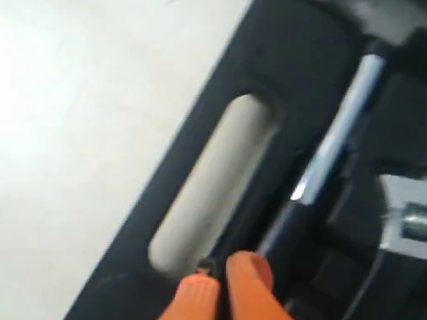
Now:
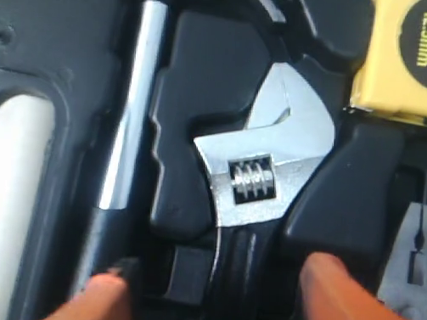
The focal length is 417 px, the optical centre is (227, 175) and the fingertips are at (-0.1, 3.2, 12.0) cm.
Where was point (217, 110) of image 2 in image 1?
[405, 158]
